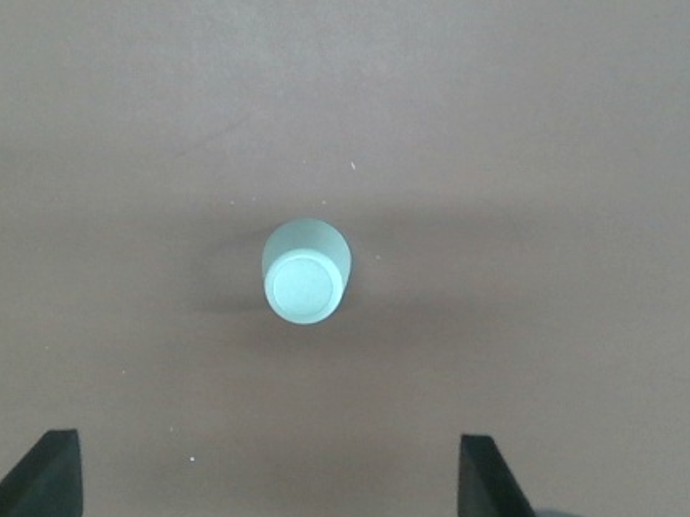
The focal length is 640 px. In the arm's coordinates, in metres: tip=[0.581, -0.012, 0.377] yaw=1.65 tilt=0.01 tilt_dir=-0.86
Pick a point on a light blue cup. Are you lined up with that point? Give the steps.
Light blue cup: at (306, 254)
Going straight down, the gripper lands at: (305, 246)
Gap right in the image: about 0.001 m
Gap up in the image: about -0.005 m
Image right, in the arm's axes = (cos(yaw), sin(yaw)) = (cos(1.65), sin(1.65)) = (-0.079, 0.997)
Image up, in the arm's axes = (-sin(yaw), cos(yaw)) = (-0.997, -0.079)
Move = gap right * image right + gap up * image up = 0.001 * (-0.079, 0.997) + (-0.005) * (-0.997, -0.079) = (0.005, 0.001) m
Target = tip + move = (0.581, -0.012) + (0.005, 0.001) = (0.586, -0.011) m
Distance to move = sqrt(0.005^2 + 0.001^2) = 0.005 m
Lined up (within 0.02 m)? 0.005 < 0.02, so yes
